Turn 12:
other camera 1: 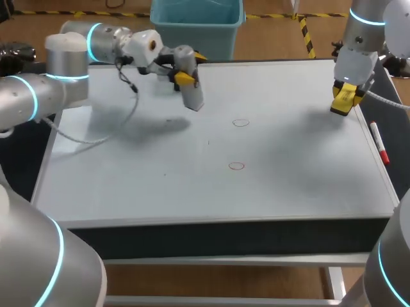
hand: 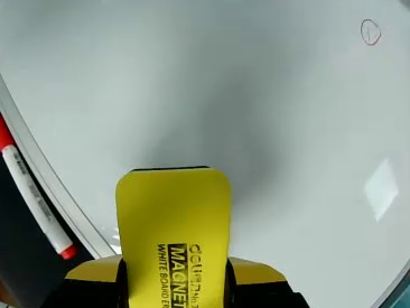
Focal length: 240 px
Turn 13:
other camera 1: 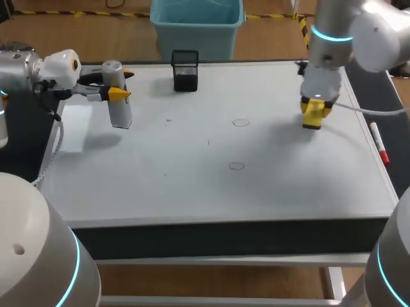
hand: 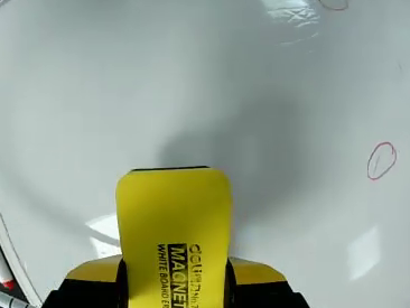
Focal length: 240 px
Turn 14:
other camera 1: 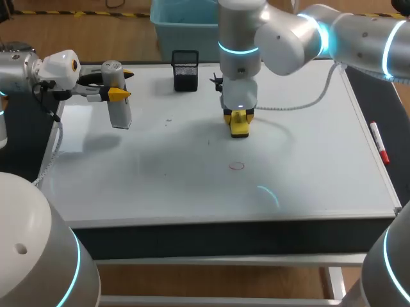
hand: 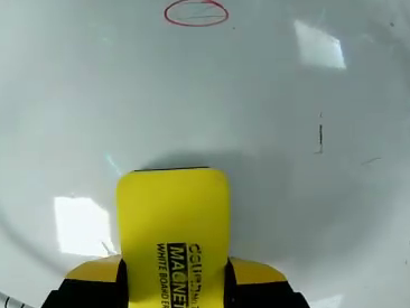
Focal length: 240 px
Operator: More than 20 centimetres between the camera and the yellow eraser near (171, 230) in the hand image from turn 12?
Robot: No.
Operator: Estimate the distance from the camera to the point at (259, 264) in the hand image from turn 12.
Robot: 9.2 centimetres.
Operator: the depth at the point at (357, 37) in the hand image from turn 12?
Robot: 19.0 centimetres.
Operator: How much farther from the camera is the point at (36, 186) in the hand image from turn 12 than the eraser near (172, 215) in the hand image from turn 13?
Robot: 6.4 centimetres.
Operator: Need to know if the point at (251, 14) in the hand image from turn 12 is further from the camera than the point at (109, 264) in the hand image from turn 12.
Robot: Yes.
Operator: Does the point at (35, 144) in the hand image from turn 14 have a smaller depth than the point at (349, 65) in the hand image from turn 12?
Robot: Yes.
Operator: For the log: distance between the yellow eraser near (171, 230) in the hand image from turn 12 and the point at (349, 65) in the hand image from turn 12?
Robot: 21.5 centimetres.
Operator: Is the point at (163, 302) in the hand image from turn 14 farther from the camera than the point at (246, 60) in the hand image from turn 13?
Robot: No.
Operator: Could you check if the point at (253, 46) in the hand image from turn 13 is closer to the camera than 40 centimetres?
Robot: Yes.
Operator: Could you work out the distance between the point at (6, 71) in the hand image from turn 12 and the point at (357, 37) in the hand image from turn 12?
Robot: 35.3 centimetres.
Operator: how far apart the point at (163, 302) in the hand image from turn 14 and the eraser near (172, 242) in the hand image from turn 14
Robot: 2.9 centimetres.
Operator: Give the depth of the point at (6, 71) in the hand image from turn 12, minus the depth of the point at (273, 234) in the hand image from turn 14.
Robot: 2.6 centimetres.
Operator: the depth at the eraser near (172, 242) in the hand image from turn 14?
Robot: 9.0 centimetres.
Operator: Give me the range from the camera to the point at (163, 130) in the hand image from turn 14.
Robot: 12.6 centimetres.
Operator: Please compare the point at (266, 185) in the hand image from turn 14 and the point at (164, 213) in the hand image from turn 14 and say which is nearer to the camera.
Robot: The point at (164, 213) in the hand image from turn 14.
